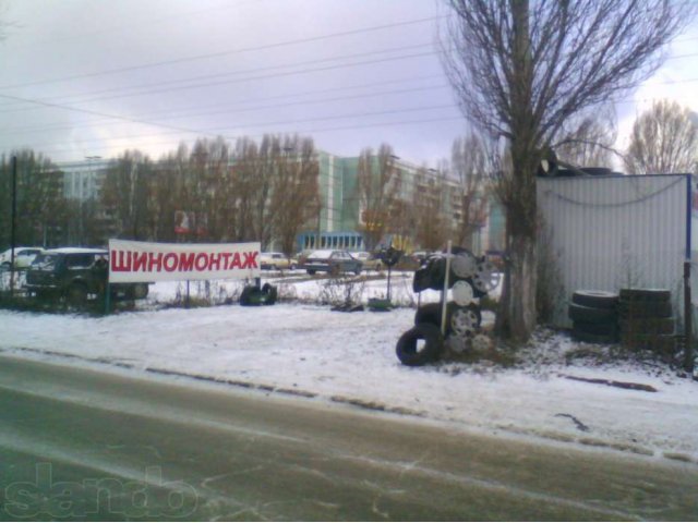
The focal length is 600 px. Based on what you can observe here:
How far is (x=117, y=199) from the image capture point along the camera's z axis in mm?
55438

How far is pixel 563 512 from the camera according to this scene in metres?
4.75

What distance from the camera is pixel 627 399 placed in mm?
8430

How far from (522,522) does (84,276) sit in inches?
661

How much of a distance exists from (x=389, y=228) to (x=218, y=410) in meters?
55.5

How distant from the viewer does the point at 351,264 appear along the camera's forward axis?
121 ft

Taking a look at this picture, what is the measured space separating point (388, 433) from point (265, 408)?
2.00 m

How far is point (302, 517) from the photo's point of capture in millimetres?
4531

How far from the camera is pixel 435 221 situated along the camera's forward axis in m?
56.5

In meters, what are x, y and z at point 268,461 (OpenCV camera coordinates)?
(-0.79, 1.97, 5.91)

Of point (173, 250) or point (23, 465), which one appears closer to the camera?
point (23, 465)

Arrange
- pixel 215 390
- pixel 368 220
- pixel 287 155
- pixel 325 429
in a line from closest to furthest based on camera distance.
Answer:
pixel 325 429 < pixel 215 390 < pixel 287 155 < pixel 368 220

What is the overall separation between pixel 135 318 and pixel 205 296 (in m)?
3.19

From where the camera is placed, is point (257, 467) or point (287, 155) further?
point (287, 155)

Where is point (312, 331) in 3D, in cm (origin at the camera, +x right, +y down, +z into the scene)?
(-84, 162, 1388)

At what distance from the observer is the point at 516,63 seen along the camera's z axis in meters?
11.6

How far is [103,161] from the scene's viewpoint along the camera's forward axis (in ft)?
254

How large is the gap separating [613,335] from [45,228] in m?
55.3

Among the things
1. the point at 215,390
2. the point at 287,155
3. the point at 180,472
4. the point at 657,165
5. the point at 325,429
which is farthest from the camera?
the point at 287,155

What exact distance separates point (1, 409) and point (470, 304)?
758 cm

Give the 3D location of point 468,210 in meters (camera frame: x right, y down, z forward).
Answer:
(8.48, -3.60, 42.72)

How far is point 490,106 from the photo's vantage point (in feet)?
40.0

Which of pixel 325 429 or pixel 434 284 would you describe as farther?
pixel 434 284
